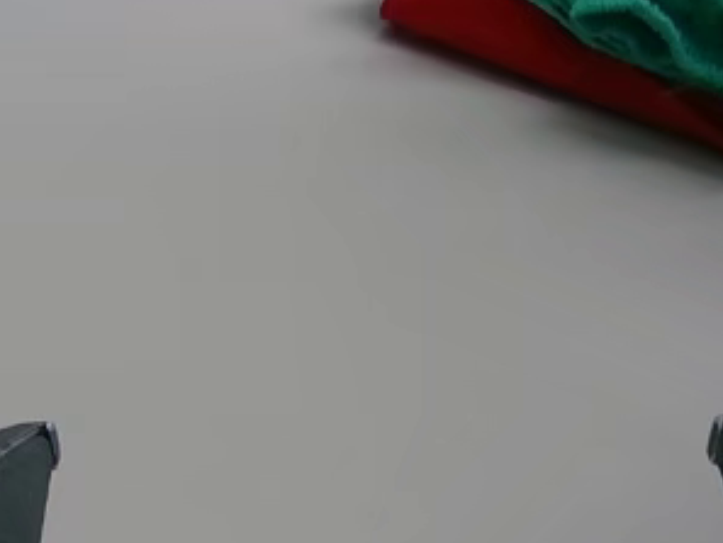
Checking: how far is pixel column 653, row 59 from my camera right now?
Answer: ~39.4cm
Would pixel column 1, row 510 be farther from the viewpoint than pixel column 424, row 28? Reply YES or NO.
Answer: NO
Measure pixel column 634, row 15 to pixel column 497, row 8, straight line.
Answer: ~6.2cm
Looking at this photo, what's the depth of pixel column 497, row 8?
Answer: ~42.7cm
